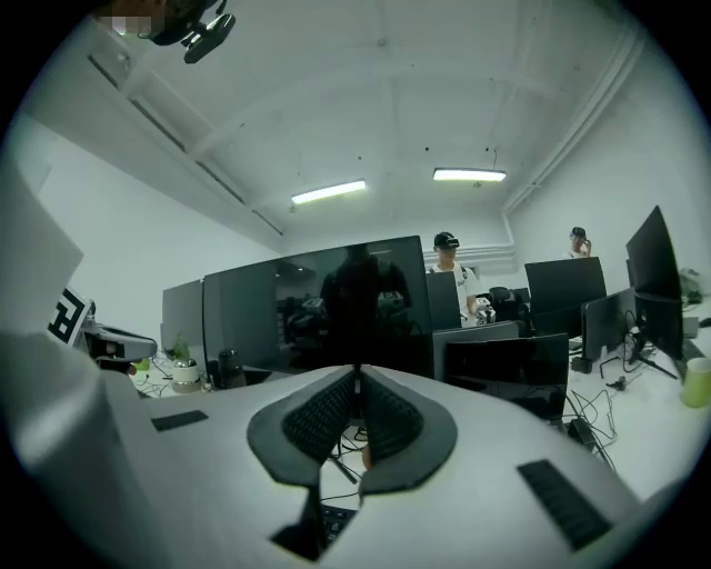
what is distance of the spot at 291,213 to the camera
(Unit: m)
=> 3.6 m.
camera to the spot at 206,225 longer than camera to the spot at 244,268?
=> Yes.
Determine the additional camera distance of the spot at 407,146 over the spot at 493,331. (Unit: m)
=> 1.7 m.
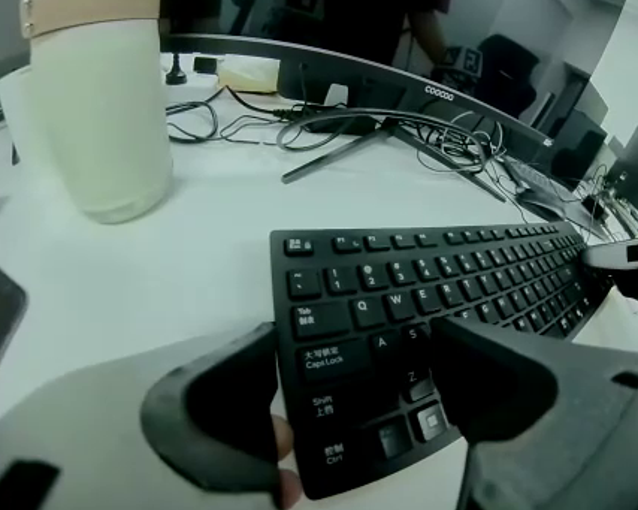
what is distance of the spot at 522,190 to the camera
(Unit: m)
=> 0.3 m.
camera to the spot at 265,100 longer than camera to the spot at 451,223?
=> Yes.
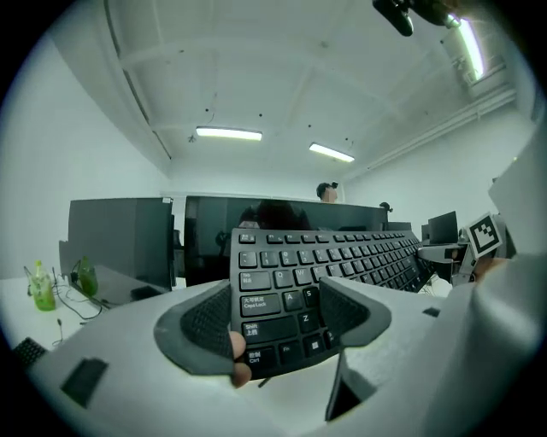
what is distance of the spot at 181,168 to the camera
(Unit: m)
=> 3.0 m.
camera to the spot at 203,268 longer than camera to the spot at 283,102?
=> No.
